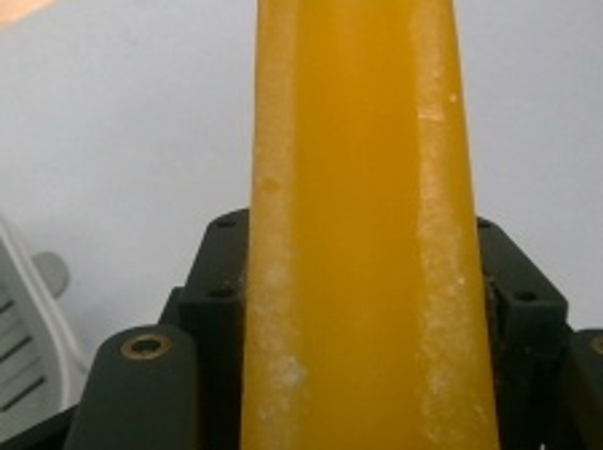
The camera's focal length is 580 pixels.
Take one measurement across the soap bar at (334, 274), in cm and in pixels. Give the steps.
True span: about 3.2 cm
Edge pixels: (247, 274), (481, 274)
Span in pixels = 481 - 247 = 234 px
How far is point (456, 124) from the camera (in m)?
0.09
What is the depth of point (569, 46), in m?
0.33
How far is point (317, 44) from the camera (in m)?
0.09
